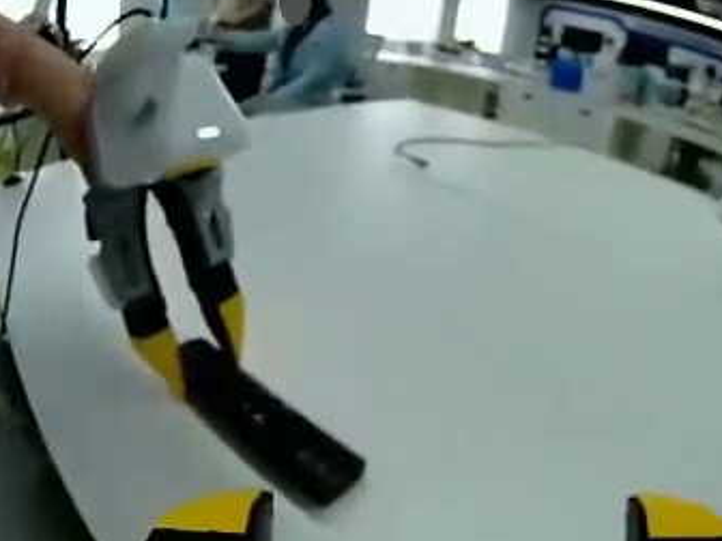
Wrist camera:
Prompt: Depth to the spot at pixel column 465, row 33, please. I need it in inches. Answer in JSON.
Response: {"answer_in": 180.8}

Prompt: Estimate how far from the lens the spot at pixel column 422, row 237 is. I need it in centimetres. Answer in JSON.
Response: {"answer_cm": 48.1}

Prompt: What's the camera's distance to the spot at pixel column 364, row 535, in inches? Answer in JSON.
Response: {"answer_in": 7.7}

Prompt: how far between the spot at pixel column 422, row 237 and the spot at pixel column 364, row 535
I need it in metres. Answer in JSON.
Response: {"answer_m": 0.336}

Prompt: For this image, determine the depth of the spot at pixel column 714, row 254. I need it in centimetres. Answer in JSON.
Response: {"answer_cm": 51.8}

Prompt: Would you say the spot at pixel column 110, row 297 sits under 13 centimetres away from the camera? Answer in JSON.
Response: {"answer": false}

